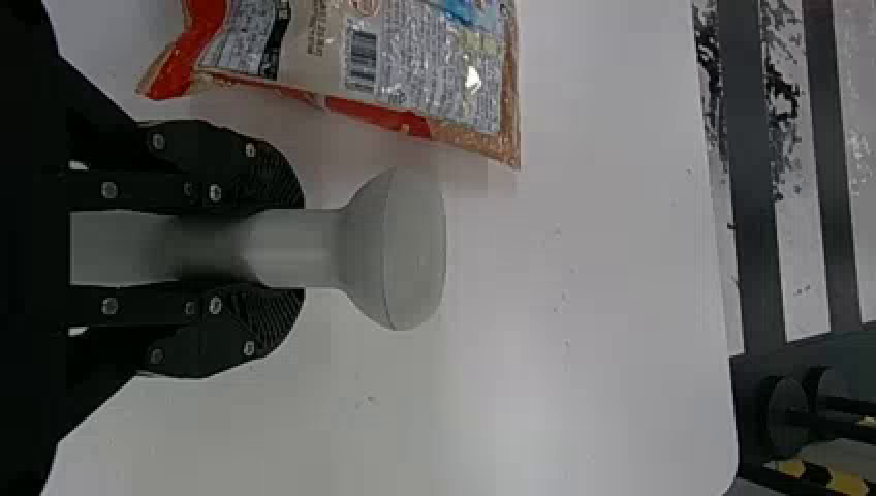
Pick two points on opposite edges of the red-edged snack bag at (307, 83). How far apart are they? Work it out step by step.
Physical span ≈ 22.0 cm
Endpoints: (141, 83), (517, 83)
Span in pixels = 517 − 141 = 376 px
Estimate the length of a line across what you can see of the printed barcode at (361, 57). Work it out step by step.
Physical span ≈ 3.1 cm
Endpoints: (360, 91), (363, 31)
Span in pixels = √((363 − 360)² + (91 − 31)²) = 60 px
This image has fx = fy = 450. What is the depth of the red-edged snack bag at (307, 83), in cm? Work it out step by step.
Depth = focal length × physical span / span in pixels = 450 × 22.0 / 376 = 26.3 cm
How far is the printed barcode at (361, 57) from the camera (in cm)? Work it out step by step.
Depth = focal length × physical span / span in pixels = 450 × 3.1 / 60 = 23.2 cm
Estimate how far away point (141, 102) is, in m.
0.23
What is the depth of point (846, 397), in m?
2.12
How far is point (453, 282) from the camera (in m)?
0.31
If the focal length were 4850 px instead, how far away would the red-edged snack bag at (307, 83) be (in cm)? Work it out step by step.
Depth = focal length × physical span / span in pixels = 4850 × 22.0 / 376 = 283.8 cm
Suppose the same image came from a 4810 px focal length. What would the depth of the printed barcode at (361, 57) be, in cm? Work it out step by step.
Depth = focal length × physical span / span in pixels = 4810 × 3.1 / 60 = 248.5 cm
